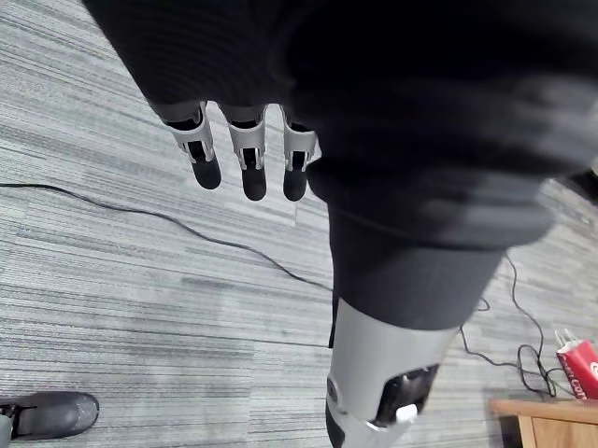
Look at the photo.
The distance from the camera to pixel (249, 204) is 71 centimetres.
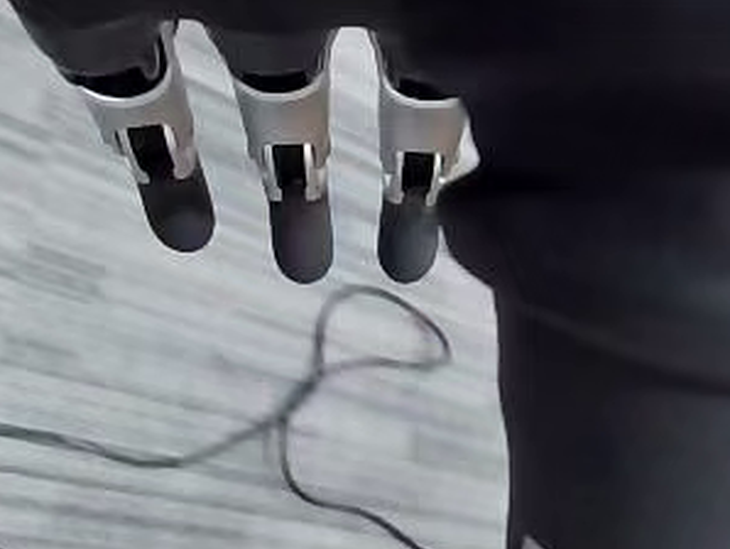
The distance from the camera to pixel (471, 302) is 78 centimetres.
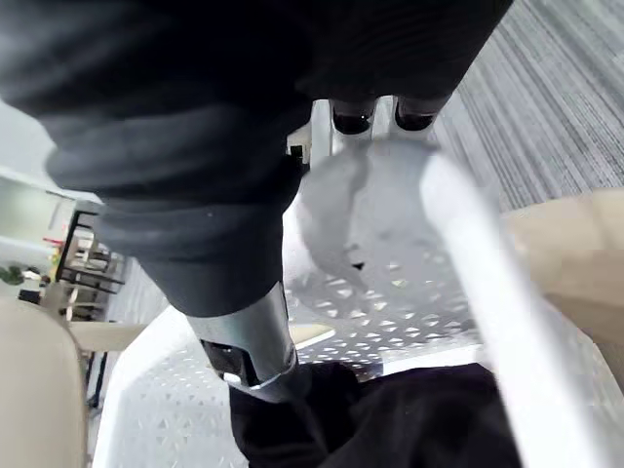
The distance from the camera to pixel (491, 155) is 55 centimetres.
